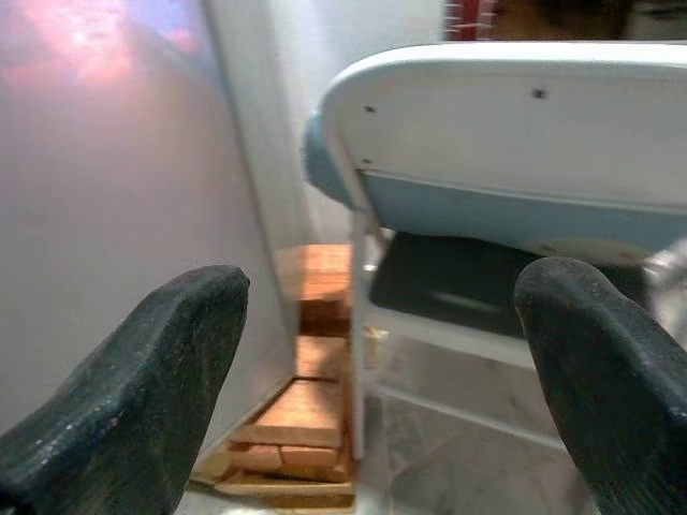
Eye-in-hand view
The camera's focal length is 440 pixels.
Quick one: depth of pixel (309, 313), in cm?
94.4 cm
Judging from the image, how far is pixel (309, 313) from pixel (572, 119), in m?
0.695 m
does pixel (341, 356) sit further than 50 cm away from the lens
yes
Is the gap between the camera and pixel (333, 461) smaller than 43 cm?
no
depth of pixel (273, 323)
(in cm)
71.9 cm
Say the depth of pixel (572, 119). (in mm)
342 mm
